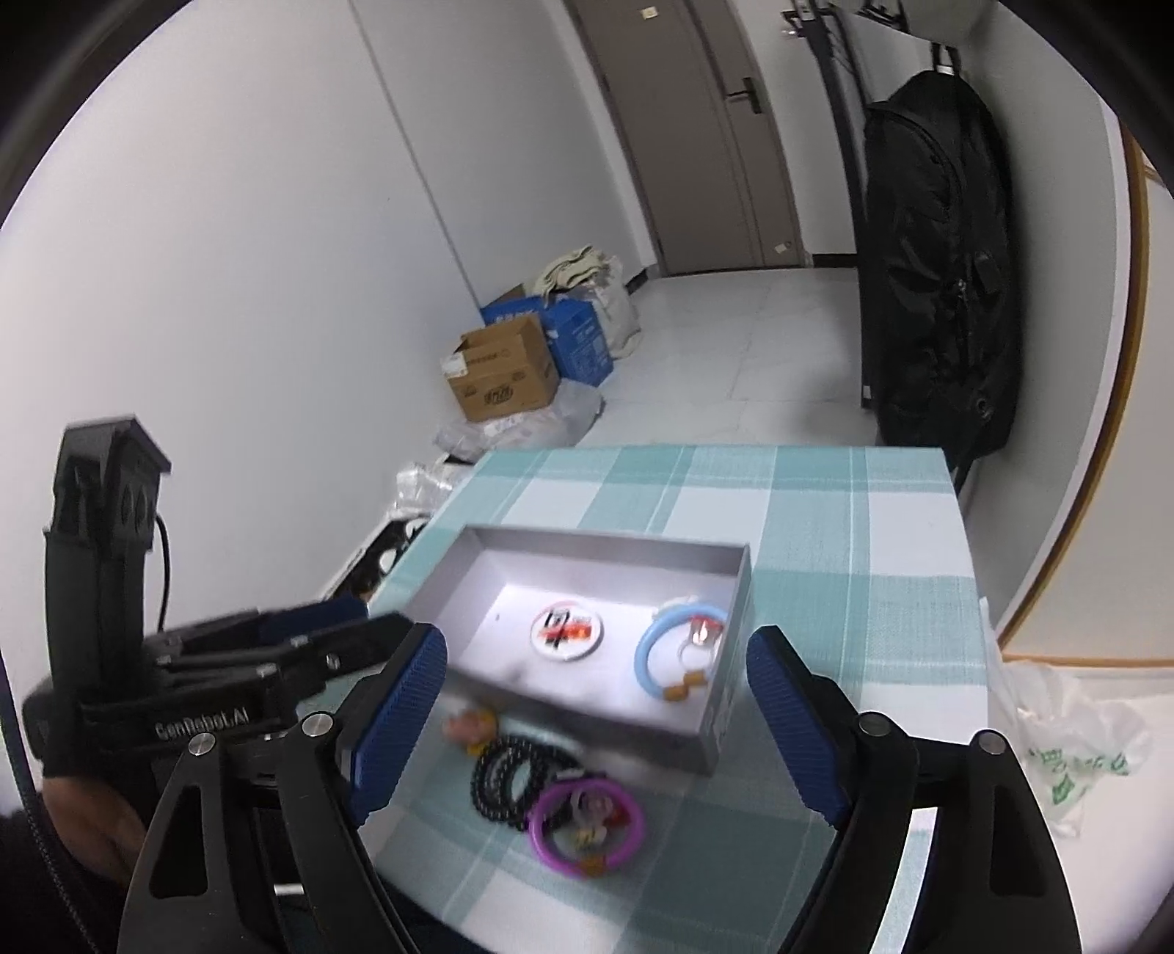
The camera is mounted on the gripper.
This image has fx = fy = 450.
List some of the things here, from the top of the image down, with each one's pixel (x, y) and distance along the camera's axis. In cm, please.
1. white plastic bag: [615, 312]; 154.0 cm
2. blue box: [576, 342]; 134.6 cm
3. brown cardboard box: [506, 368]; 113.6 cm
4. white plastic bag: [575, 406]; 124.2 cm
5. white plastic bag: [422, 489]; 110.7 cm
6. gray open box: [485, 595]; 30.4 cm
7. round white badge: [565, 631]; 25.9 cm
8. black bead bracelet: [494, 771]; 21.0 cm

